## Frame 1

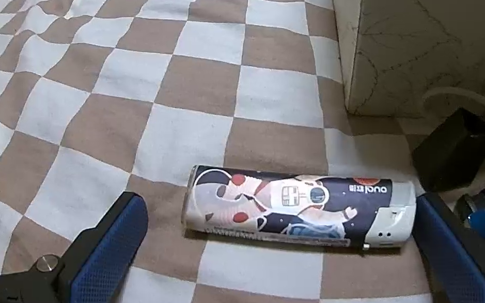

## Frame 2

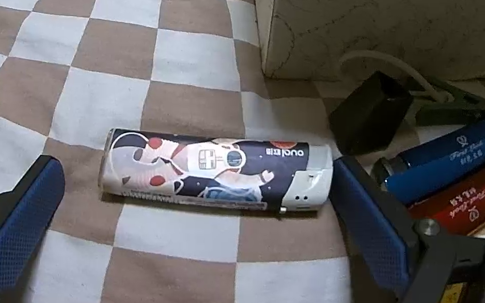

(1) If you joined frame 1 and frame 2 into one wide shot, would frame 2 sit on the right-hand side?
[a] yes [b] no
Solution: a
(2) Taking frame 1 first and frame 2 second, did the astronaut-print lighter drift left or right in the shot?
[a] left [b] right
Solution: a
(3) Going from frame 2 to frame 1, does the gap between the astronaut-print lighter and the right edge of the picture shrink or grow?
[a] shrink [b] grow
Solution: a
